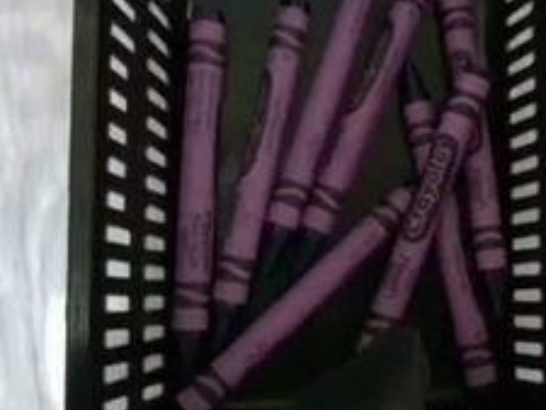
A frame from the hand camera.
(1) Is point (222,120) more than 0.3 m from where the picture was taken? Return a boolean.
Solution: false
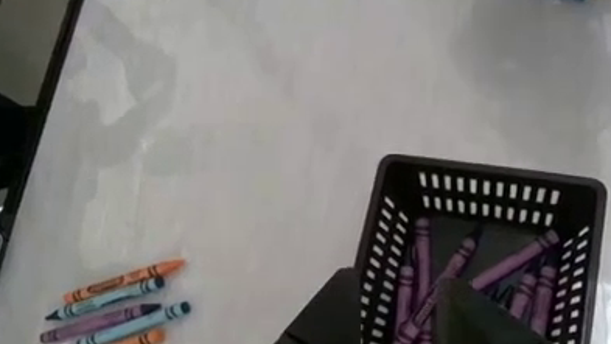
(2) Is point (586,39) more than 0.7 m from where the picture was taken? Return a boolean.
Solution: false
